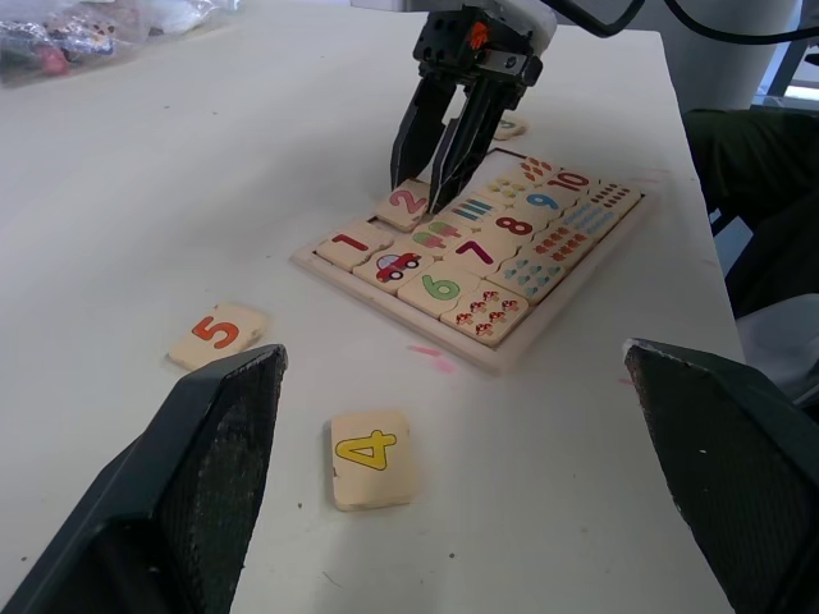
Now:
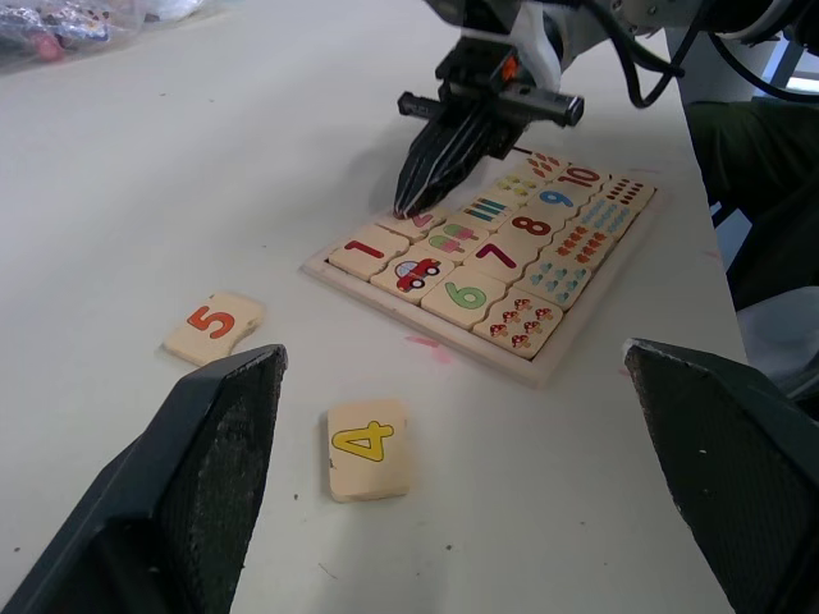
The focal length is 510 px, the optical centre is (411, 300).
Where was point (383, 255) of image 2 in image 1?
[367, 248]
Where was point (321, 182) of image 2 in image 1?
[312, 185]
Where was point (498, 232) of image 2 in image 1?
[481, 230]
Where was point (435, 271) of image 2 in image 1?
[415, 265]
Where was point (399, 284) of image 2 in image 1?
[379, 275]
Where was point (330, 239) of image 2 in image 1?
[320, 235]
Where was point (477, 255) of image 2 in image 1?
[457, 251]
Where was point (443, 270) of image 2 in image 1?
[422, 264]
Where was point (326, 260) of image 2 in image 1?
[314, 251]
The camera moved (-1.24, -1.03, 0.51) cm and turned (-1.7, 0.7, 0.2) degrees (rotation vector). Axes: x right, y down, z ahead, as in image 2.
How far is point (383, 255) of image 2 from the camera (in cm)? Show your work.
In image 1: (367, 248)
Lens distortion: small
Corrected for the turn = (367, 248) rotated by (1.7, -0.7, -0.2) degrees = (360, 233)
Disparity in x = 360 − 383 = -23 px
Pixels from centre = 360 − 411 = -51 px
Depth = (focal length × move right − pixels from centre × move ahead) ÷ disparity = (510 × (-1.24) − (-51) × 0.51) ÷ (-23) = (-632.4 − (-26.01)) ÷ (-23) = -606.39 ÷ (-23) = 26.4 cm
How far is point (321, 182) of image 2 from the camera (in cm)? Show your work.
In image 1: (312, 185)
Lens distortion: small
Corrected for the turn = (312, 185) rotated by (1.7, -0.7, -0.2) degrees = (304, 169)
Disparity in x = 304 − 321 = -17 px
Pixels from centre = 304 − 411 = -107 px
Depth = (focal length × move right − pixels from centre × move ahead) ÷ disparity = (510 × (-1.24) − (-107) × 0.51) ÷ (-17) = (-632.4 − (-54.57)) ÷ (-17) = -577.83 ÷ (-17) = 34.0 cm
